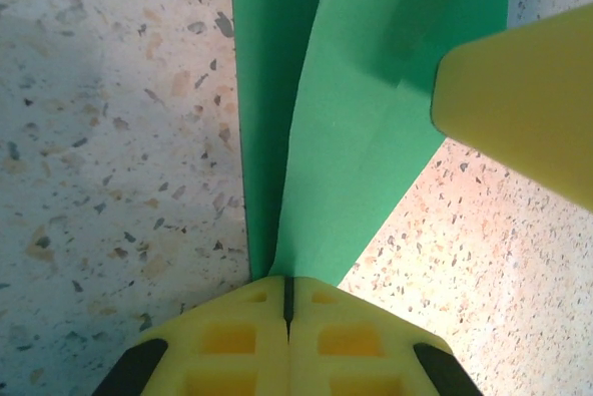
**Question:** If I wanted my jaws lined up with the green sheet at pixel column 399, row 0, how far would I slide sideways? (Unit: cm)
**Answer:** Maybe 2.7 cm right.

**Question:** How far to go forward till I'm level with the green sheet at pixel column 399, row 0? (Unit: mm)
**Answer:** Something like 37 mm.

